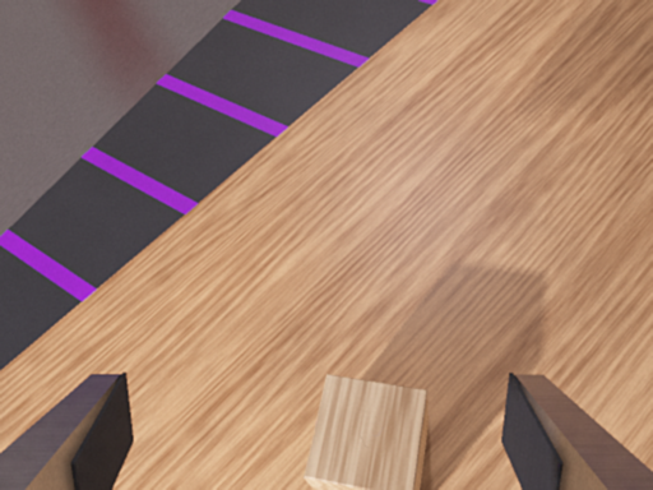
**Question:** Let me know the depth of the spot at pixel (315, 97).
**Answer:** roughly 11.0 inches

**Question:** What's the distance to the block @ (367, 437) from the camera position?
**Answer:** roughly 6.6 inches

**Question:** For this image, determine the depth of the spot at pixel (168, 398).
**Answer:** roughly 8.4 inches

**Question:** Is the spot at pixel (232, 119) or is the spot at pixel (383, 378) the farther one from the camera?
**Answer:** the spot at pixel (232, 119)

**Question:** How far is the spot at pixel (463, 27) from me, looking through this camera?
**Answer:** roughly 11.3 inches

**Question:** How far does the camera sit from the spot at pixel (176, 234)?
**Answer:** roughly 9.8 inches

